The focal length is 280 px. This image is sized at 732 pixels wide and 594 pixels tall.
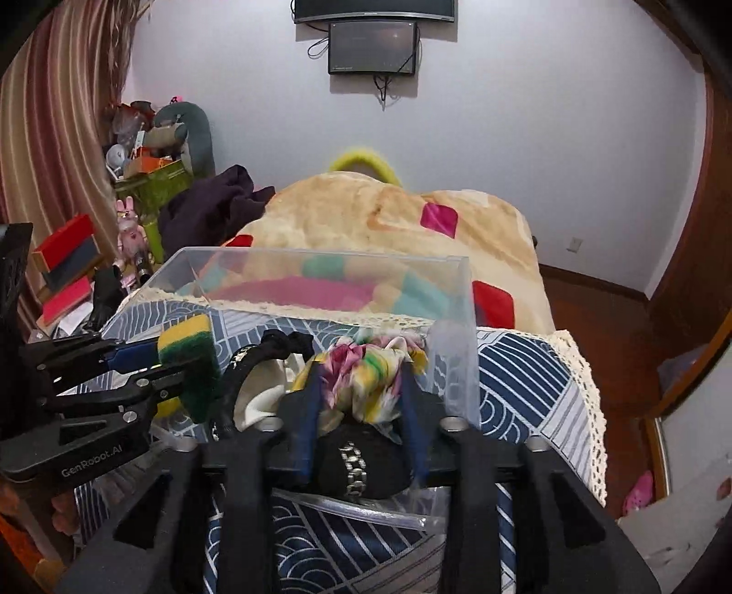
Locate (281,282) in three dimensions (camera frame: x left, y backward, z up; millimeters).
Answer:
(66, -238, 19)

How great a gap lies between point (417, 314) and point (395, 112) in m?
1.273

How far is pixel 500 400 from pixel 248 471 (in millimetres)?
166

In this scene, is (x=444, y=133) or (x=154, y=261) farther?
(x=444, y=133)

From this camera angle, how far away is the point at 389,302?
0.224 meters

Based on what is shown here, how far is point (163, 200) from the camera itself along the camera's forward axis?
45.93 inches

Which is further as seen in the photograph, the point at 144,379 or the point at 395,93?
the point at 395,93

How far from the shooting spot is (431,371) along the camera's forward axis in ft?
0.663

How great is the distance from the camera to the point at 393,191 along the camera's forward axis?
0.654m

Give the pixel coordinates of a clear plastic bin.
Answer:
(457,292)

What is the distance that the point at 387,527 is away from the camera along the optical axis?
0.408ft

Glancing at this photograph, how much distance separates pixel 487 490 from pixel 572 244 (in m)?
1.789

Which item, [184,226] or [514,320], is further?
[184,226]

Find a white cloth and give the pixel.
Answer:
[260, 392]

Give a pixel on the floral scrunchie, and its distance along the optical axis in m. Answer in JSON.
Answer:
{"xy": [370, 379], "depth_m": 0.103}

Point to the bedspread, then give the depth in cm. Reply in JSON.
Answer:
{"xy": [525, 384], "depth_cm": 17.2}

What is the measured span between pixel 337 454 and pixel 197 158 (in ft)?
5.555

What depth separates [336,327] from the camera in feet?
0.799

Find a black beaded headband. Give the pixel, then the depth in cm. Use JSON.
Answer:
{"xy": [352, 462], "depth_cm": 9.1}

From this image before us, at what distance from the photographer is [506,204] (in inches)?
25.32

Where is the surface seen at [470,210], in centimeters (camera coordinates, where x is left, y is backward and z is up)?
(-26.6, -60.9, 22.2)

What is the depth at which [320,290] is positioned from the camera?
234 mm
